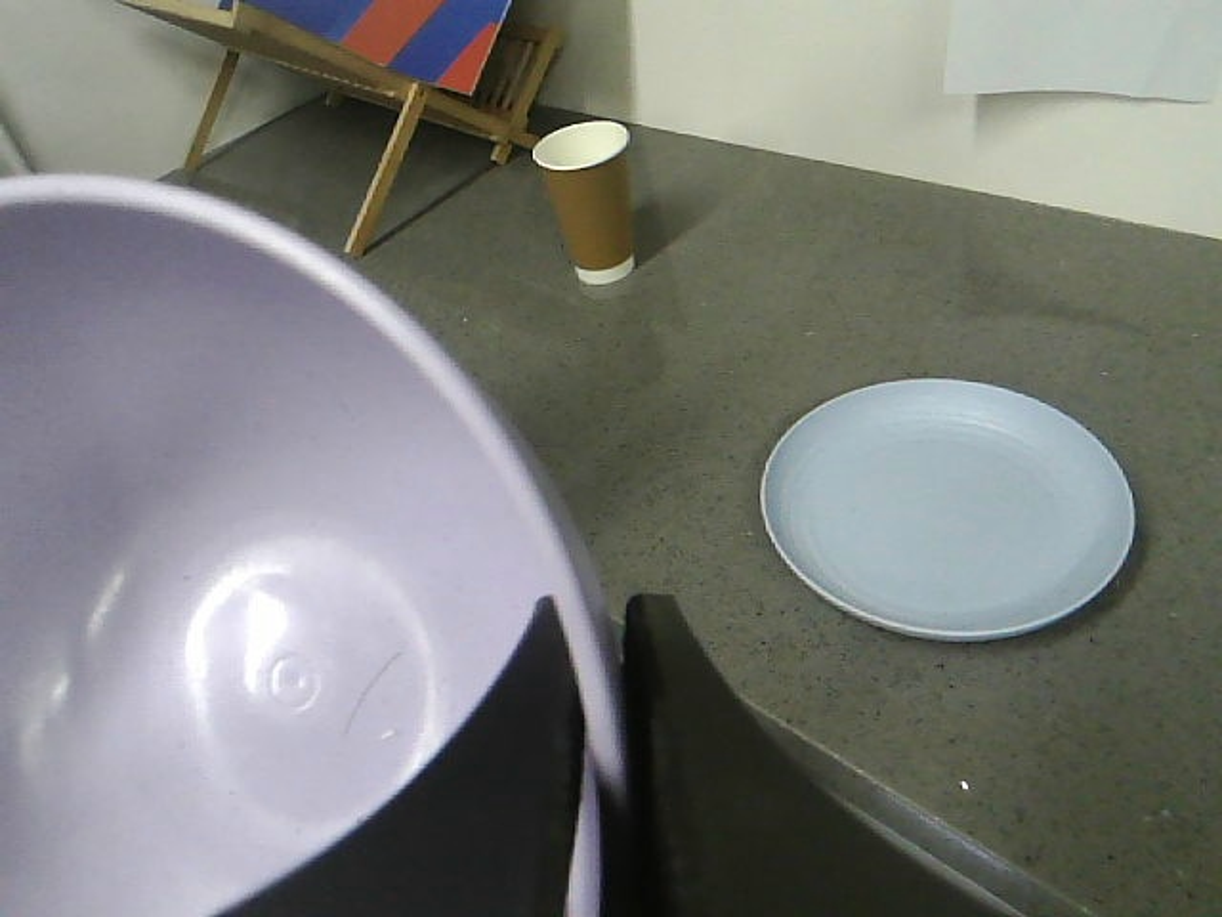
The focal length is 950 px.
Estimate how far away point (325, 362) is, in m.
0.145
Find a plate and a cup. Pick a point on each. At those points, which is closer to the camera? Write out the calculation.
Plate: at (944, 507), depth ≈ 61.9 cm
Cup: at (583, 157), depth ≈ 88.4 cm
Depths: 61.9 < 88.4
Closer to the camera: plate
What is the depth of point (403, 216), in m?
1.091
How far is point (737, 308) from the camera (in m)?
0.842
